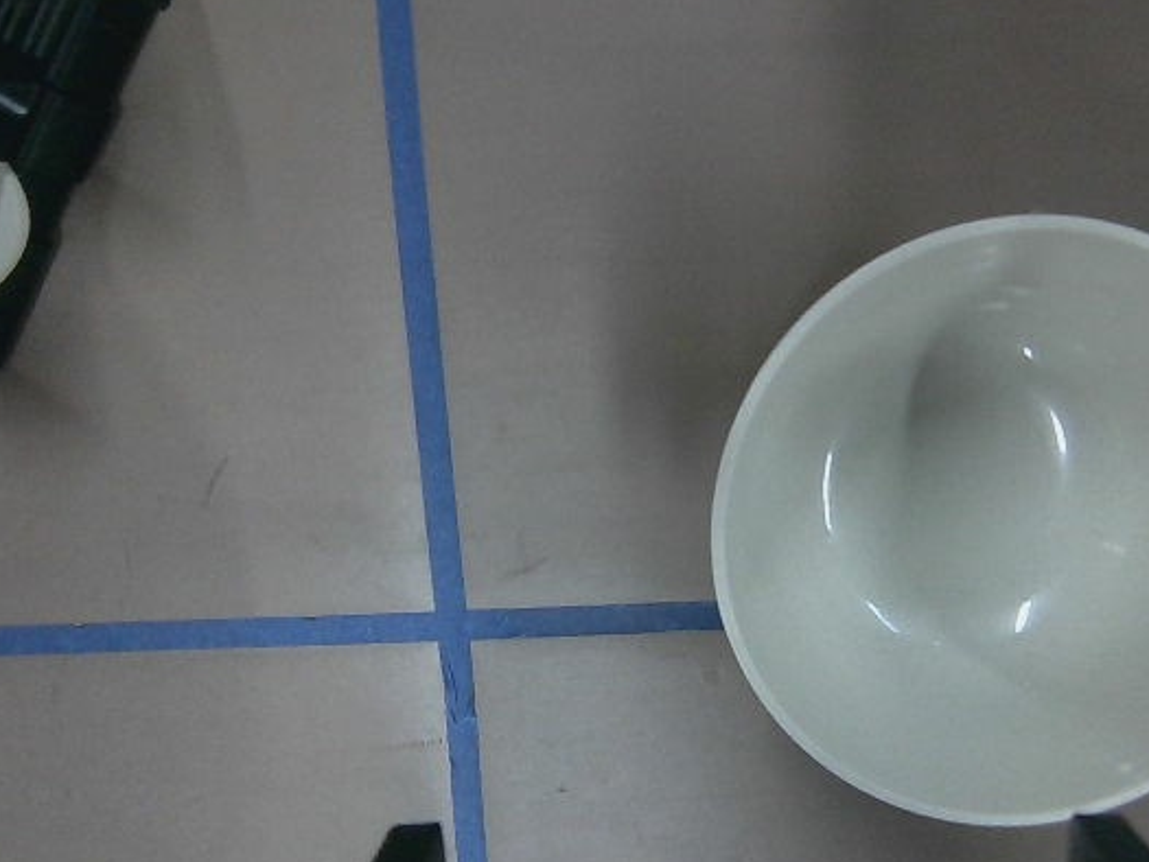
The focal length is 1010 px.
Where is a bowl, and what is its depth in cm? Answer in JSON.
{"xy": [1023, 493], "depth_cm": 31.6}
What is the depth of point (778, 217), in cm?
29.8
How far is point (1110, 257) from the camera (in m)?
0.240
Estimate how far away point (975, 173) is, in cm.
29.6
